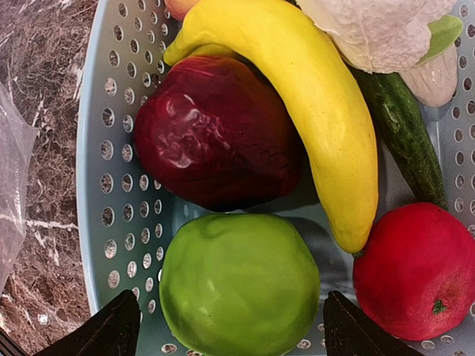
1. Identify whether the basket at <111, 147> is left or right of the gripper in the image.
It's left for the basket at <111, 147>.
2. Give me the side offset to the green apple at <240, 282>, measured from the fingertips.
Probably 3 millimeters right.
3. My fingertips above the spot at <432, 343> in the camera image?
Yes.
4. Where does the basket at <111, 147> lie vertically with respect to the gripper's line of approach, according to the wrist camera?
A correction of 54 millimeters up.
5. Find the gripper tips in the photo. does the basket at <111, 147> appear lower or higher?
The basket at <111, 147> is higher in the photo.
